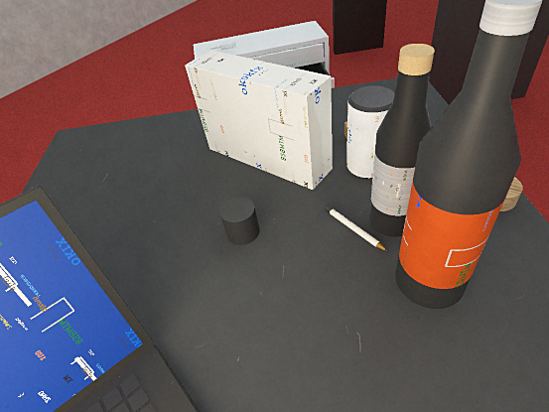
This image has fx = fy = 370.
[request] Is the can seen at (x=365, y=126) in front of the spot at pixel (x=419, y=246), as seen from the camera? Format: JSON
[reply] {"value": false}
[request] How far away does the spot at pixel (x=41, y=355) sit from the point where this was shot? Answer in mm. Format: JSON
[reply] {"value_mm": 347}
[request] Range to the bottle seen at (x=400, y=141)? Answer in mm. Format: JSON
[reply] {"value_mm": 383}
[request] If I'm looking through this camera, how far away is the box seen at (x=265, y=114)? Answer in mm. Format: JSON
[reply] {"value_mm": 519}
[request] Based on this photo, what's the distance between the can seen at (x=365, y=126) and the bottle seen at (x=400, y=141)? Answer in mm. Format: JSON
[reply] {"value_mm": 122}
